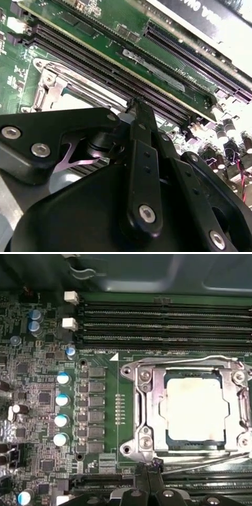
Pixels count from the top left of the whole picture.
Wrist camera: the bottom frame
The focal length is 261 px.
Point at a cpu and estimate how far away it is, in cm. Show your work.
Pixel: (194, 411)
Opposite edges: (159, 409), (228, 409)
Size in the image = 228 - 159 = 69 px
Real size ≈ 4.9 cm
Distance from the camera = focal length × real size / size in the image = 261 × 4.9 / 69 = 18.5 cm
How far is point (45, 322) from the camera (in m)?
0.196
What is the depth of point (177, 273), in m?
0.186
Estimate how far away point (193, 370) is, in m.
0.193
